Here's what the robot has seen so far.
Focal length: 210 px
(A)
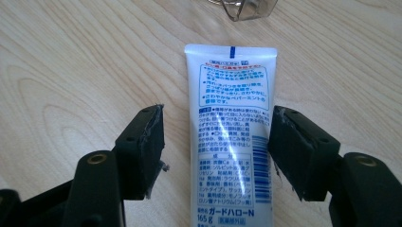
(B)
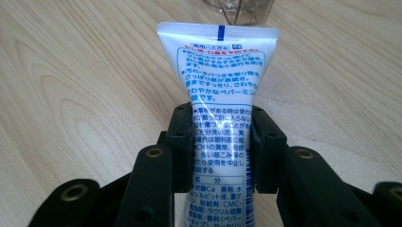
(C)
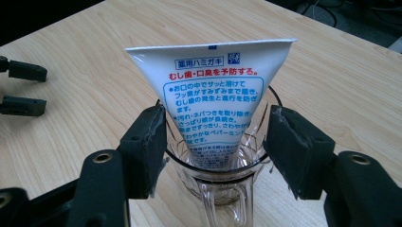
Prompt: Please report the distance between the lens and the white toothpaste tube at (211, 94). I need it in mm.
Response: 74 millimeters.

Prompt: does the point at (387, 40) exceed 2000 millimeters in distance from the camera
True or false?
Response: False.

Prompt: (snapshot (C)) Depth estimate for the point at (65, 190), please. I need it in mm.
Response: 66 millimeters.

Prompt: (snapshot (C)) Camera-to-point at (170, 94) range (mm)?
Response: 73 millimeters.

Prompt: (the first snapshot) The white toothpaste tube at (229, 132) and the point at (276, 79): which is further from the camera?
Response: The point at (276, 79).

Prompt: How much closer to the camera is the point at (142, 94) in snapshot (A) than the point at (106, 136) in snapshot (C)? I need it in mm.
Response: 95 millimeters.

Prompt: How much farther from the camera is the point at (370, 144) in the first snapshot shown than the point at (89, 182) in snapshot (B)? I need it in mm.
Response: 67 millimeters.

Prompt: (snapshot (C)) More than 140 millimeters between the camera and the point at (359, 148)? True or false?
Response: True.

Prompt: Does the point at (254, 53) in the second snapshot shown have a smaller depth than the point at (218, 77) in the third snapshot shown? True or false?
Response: False.

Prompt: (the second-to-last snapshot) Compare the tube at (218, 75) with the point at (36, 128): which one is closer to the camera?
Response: The tube at (218, 75).

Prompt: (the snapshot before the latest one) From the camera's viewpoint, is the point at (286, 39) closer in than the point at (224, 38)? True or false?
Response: False.

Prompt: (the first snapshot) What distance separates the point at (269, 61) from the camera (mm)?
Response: 135 millimeters.

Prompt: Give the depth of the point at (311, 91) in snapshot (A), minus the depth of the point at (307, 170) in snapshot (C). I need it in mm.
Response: 66 millimeters.

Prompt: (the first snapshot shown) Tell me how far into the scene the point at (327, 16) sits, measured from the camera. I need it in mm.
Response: 153 millimeters.

